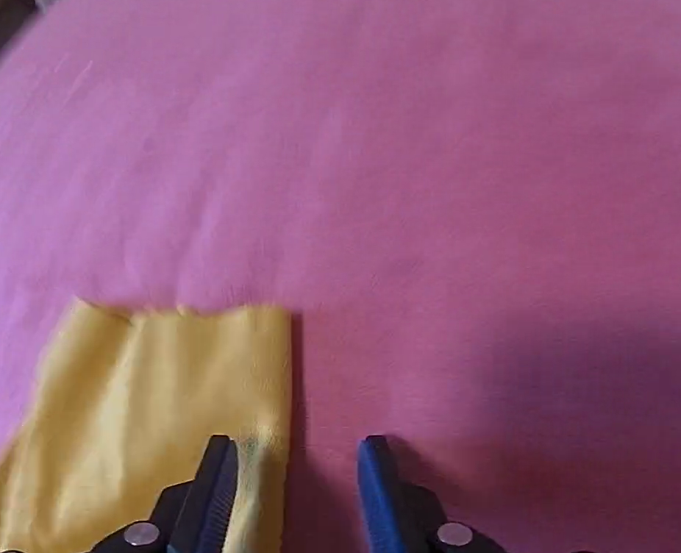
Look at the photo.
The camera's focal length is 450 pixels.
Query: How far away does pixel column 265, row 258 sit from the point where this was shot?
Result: about 128 mm
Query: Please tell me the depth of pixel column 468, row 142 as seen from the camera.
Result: about 124 mm
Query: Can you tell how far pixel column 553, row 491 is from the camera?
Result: about 81 mm
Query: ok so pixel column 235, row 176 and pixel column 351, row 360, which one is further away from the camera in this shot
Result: pixel column 235, row 176
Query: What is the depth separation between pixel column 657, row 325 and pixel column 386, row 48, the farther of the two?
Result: about 72 mm
